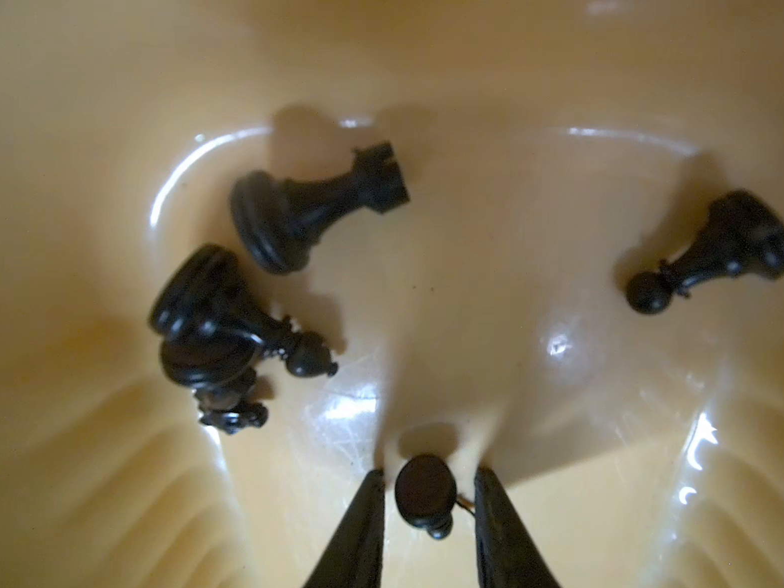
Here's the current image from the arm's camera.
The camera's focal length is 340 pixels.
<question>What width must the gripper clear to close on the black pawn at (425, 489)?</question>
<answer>1.6 cm.</answer>
